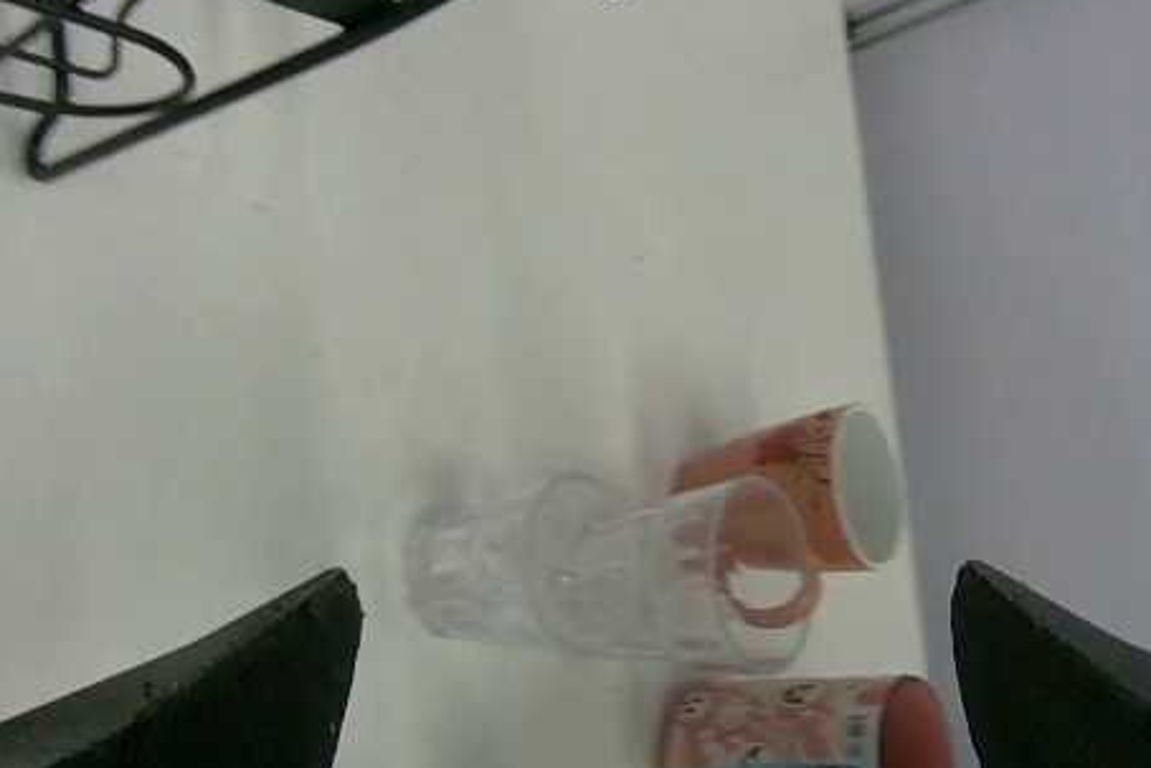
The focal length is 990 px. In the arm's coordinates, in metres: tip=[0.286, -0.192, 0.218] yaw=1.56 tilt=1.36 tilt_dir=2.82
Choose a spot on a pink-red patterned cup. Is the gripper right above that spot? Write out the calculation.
Pink-red patterned cup: pixel (865, 723)
Going straight down, the gripper lands at: (34, 679)
Gap right in the picture: about 0.282 m
Gap up in the picture: about -0.002 m
Picture right, in the arm's axes = (cos(yaw), sin(yaw)) = (cos(1.56), sin(1.56)) = (0.011, 1.000)
Picture up, in the arm's axes = (-sin(yaw), cos(yaw)) = (-1.000, 0.011)
Move = gap right * picture right + gap up * picture up = 0.282 * (0.011, 1.000) + (-0.002) * (-1.000, 0.011) = (0.005, 0.282) m
New position = tip + move = (0.286, -0.192) + (0.005, 0.282) = (0.291, 0.090) m
Length of the move = sqrt(0.005^2 + 0.282^2) = 0.282 m
Lined up (within 0.02 m)? 0.282 >= 0.02, so no
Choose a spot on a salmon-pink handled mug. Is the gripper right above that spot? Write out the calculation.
Salmon-pink handled mug: pixel (832, 460)
Going straight down, the gripper lands at: (34, 679)
Gap right in the picture: about 0.274 m
Gap up in the picture: about 0.114 m
Picture right, in the arm's axes = (cos(yaw), sin(yaw)) = (cos(1.56), sin(1.56)) = (0.011, 1.000)
Picture up, in the arm's axes = (-sin(yaw), cos(yaw)) = (-1.000, 0.011)
Move = gap right * picture right + gap up * picture up = 0.274 * (0.011, 1.000) + 0.114 * (-1.000, 0.011) = (-0.111, 0.275) m
New position = tip + move = (0.286, -0.192) + (-0.111, 0.275) = (0.175, 0.083) m
Length of the move = sqrt((-0.111)^2 + 0.275^2) = 0.297 m
Lined up (within 0.02 m)? 0.297 >= 0.02, so no
